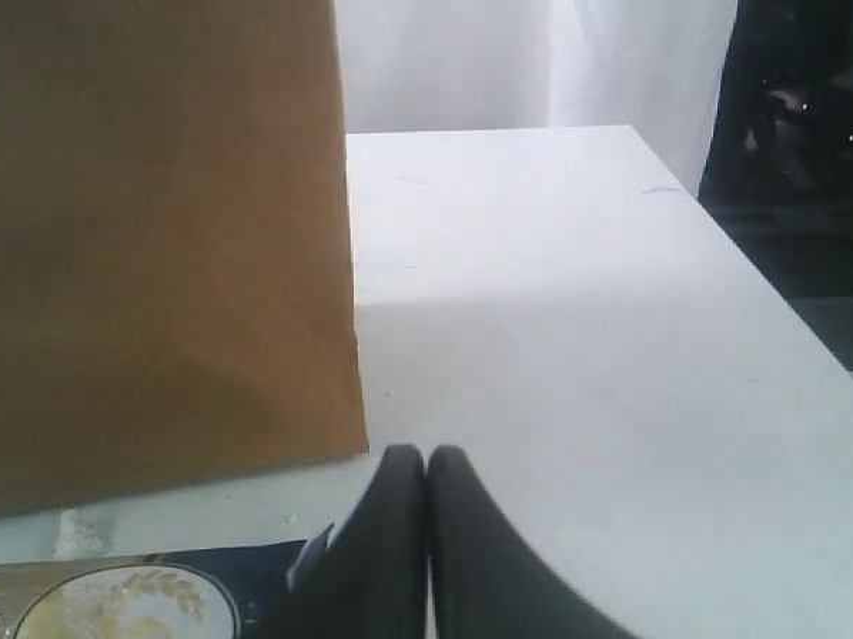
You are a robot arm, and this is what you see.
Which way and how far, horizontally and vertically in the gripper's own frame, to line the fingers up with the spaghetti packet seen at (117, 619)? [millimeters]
Aligning the claw with the spaghetti packet seen at (117, 619) in the gripper's frame takes 113 millimeters to the left and 134 millimeters down.
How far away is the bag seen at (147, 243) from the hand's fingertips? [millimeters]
From the fingertips, the distance to the bag seen at (147, 243) comes to 171 millimeters.
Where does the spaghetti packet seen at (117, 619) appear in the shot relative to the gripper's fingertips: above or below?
The spaghetti packet seen at (117, 619) appears below the gripper's fingertips in the shot.
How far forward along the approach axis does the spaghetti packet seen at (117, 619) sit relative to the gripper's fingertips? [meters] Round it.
The remaining forward travel before the fingers are even with the spaghetti packet seen at (117, 619) is 0.12 meters.
